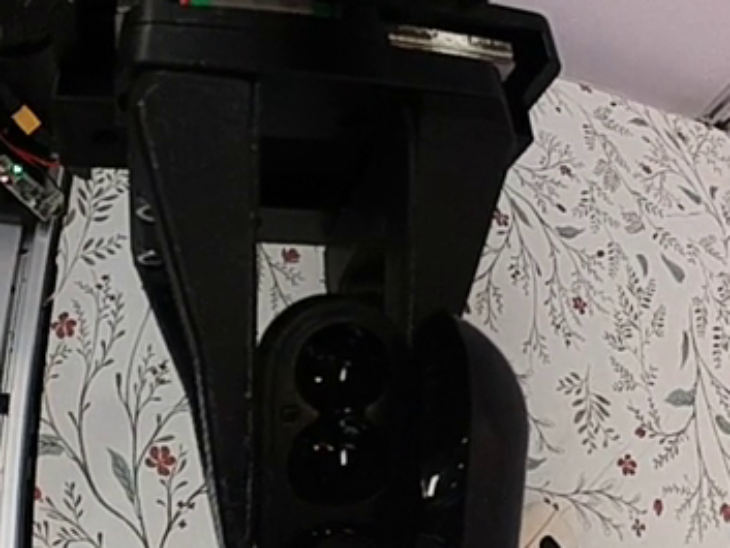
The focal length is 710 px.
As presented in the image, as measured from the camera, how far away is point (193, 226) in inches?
4.17

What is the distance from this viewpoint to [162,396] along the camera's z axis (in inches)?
14.54

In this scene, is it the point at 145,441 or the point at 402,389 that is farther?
the point at 145,441

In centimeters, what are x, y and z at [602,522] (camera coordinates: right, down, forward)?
(15.7, 16.4, 42.9)

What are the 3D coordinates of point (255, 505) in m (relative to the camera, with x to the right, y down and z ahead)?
(-0.017, 0.036, 0.104)

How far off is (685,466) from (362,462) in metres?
0.458

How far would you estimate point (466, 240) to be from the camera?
12.0 centimetres

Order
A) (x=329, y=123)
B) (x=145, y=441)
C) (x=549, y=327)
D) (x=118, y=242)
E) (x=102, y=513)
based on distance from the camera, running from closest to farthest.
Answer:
(x=329, y=123) < (x=102, y=513) < (x=145, y=441) < (x=118, y=242) < (x=549, y=327)

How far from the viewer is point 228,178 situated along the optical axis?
108mm

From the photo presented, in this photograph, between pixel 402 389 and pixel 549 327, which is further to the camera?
pixel 549 327

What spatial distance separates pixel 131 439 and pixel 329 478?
277 mm

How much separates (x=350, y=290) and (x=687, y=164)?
0.652 meters

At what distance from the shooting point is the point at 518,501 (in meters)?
0.096

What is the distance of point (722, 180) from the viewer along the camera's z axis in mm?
706

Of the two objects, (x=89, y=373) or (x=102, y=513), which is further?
(x=89, y=373)

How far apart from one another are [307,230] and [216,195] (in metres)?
0.058

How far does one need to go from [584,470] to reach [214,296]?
0.399 metres

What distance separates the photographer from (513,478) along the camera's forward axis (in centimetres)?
9.5

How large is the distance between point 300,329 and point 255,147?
3.0 cm

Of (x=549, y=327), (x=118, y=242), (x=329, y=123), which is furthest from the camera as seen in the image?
(x=549, y=327)

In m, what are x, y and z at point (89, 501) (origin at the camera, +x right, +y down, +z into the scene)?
(-0.139, 0.115, 0.325)

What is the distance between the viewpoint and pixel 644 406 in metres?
0.494

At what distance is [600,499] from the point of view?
0.437 metres
